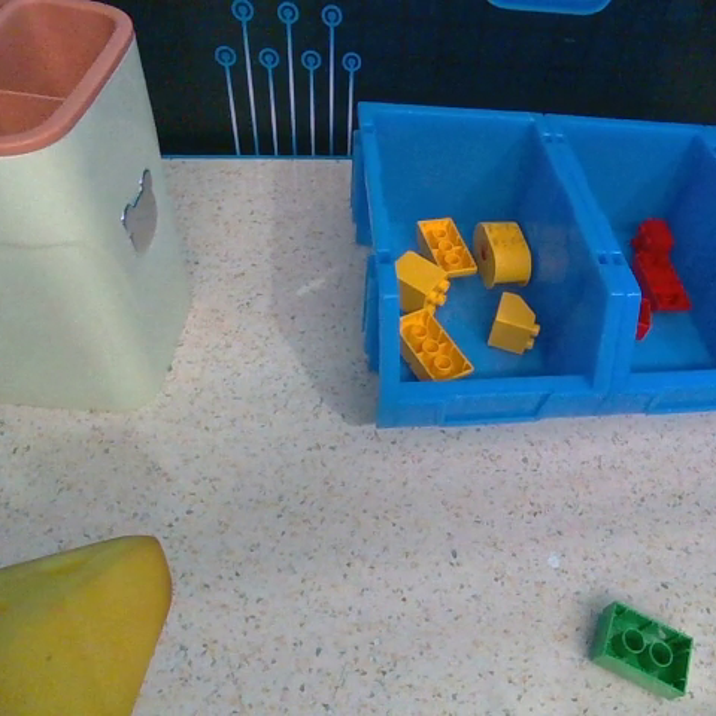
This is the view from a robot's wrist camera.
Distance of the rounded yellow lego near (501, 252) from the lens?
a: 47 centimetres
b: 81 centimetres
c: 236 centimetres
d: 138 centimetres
a: 47 centimetres
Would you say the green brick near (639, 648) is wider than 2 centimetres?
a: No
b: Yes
b: Yes
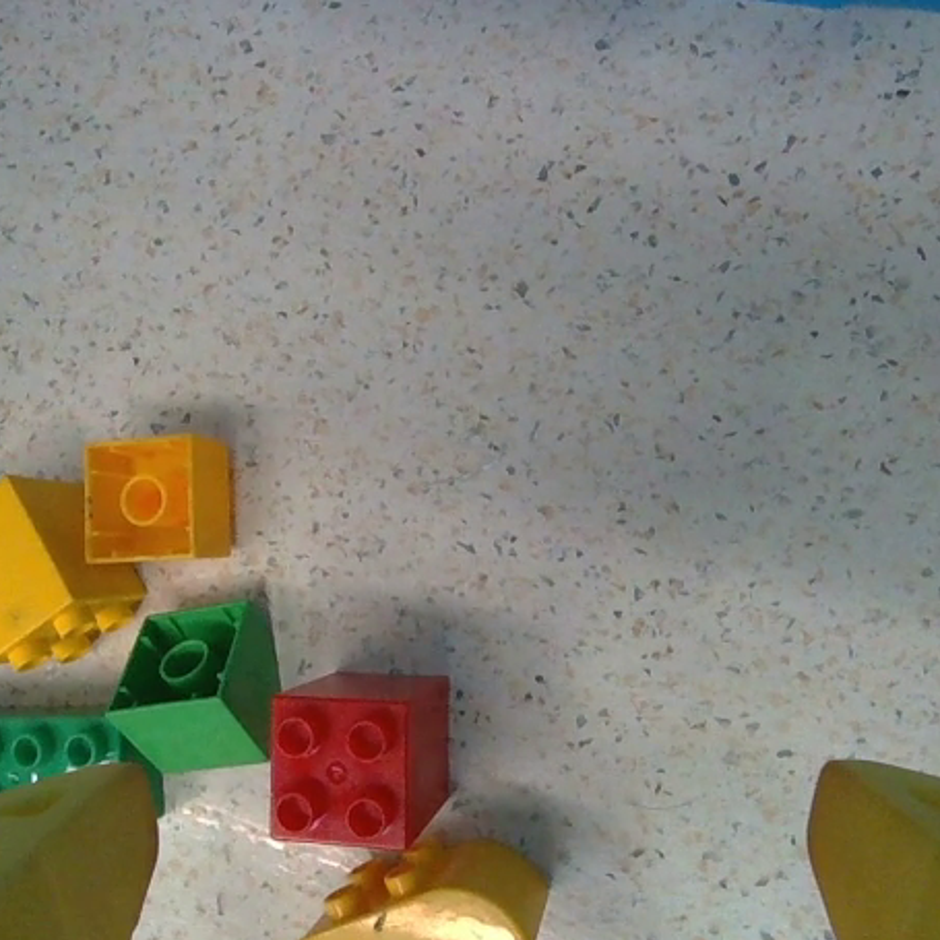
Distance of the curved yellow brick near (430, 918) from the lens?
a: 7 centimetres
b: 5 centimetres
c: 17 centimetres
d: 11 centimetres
c: 17 centimetres
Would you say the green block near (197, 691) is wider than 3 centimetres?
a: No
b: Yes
b: Yes
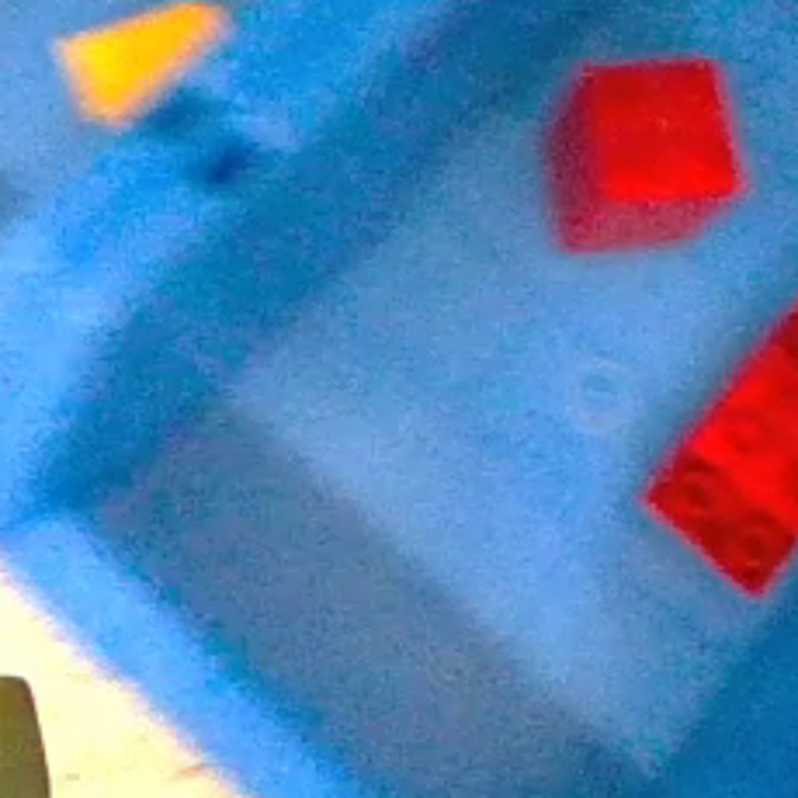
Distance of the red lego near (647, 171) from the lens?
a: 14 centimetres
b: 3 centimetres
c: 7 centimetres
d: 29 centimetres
d: 29 centimetres
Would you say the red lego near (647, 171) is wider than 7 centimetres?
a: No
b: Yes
a: No
